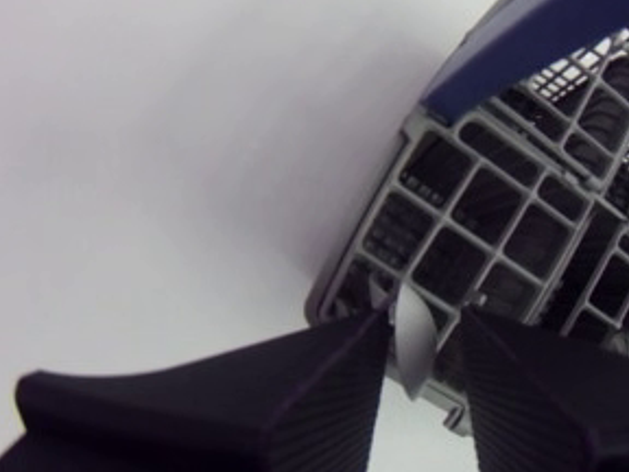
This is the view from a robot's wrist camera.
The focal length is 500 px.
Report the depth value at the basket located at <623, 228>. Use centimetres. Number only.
12.1
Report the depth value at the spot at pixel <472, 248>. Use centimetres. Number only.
12.4
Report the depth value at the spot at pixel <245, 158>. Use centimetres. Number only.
24.7
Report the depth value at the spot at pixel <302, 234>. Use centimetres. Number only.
24.5
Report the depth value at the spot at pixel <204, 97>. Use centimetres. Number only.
24.9
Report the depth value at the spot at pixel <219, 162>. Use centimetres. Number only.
24.7
